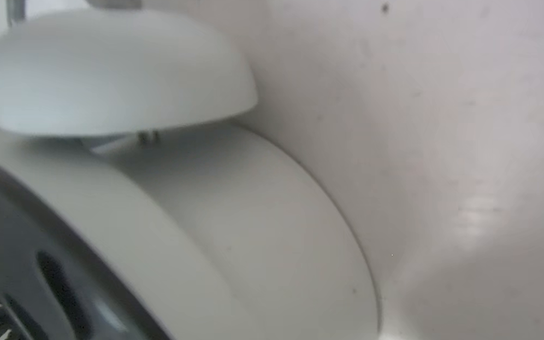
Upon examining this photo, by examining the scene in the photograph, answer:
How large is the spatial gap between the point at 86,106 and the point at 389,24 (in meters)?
0.054

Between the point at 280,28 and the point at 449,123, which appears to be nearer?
the point at 449,123

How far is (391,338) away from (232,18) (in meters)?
0.091

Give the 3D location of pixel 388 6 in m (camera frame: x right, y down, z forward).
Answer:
(0.022, -0.028, 0.068)

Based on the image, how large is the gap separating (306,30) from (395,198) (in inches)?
1.54

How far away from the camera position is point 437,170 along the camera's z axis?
0.072 metres

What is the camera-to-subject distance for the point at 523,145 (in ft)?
0.191

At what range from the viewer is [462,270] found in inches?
3.01

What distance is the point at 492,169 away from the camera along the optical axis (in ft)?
0.208

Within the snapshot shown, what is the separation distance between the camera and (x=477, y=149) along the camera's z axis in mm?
64

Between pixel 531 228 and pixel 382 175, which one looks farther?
pixel 382 175

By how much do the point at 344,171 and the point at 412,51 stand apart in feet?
0.108

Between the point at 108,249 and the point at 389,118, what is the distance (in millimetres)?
55

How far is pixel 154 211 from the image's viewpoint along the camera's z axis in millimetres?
68

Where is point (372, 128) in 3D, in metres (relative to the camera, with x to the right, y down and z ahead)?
(0.022, -0.009, 0.080)

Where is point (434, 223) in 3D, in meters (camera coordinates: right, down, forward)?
(0.037, 0.011, 0.077)

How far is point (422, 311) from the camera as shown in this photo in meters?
0.090

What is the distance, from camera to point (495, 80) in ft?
0.191

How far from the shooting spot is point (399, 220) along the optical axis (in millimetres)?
85

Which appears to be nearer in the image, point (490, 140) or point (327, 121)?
point (490, 140)
